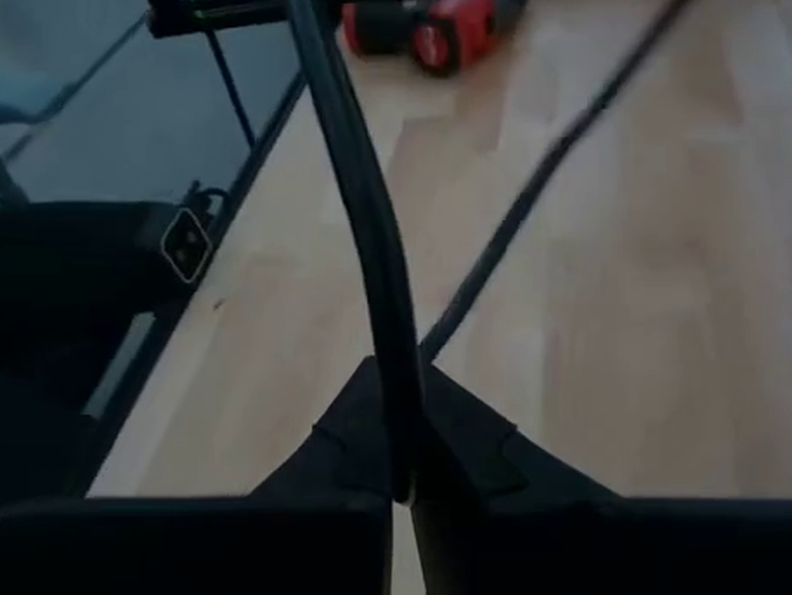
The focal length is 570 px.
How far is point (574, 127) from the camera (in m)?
0.43
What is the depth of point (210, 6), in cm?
73.2
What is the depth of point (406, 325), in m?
0.08
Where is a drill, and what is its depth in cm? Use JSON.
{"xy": [449, 25], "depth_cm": 48.8}
